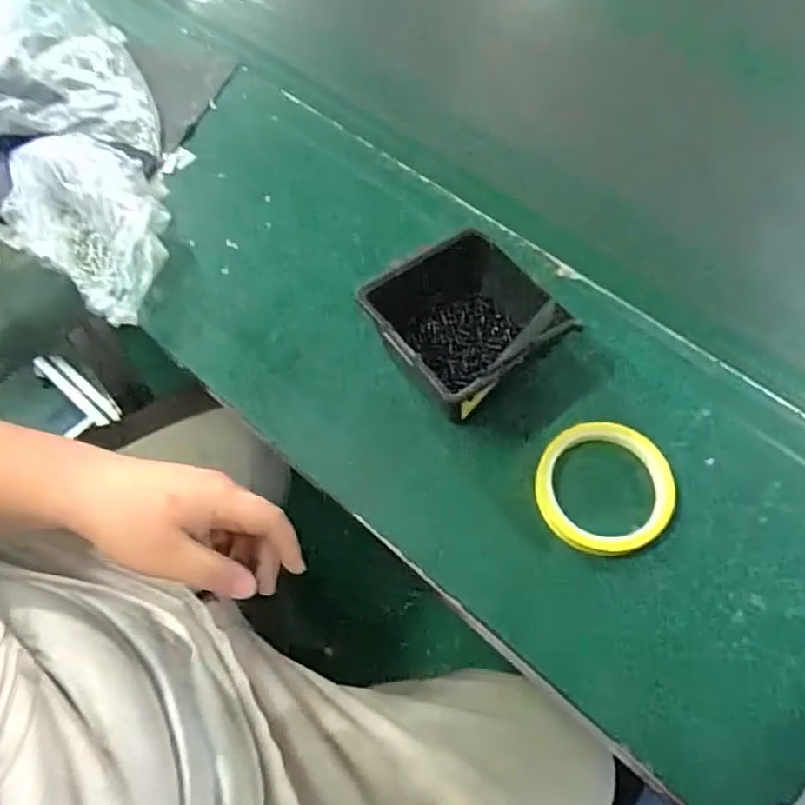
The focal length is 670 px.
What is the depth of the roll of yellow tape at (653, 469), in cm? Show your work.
Opposite edges: (533, 489), (676, 489)
True size ≈ 10.0 cm
Size in pixels = 676 - 533 = 143 px
Distance = focal length · true size / size in pixels = 670 · 10.0 / 143 = 46.9 cm
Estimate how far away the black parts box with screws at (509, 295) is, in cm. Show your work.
Opposite edges: (396, 365), (520, 267)
True size ≈ 11.9 cm
Size in pixels = √((520 - 396)² + (365 - 267)²) = 158 px
Distance = focal length · true size / size in pixels = 670 · 11.9 / 158 = 50.5 cm
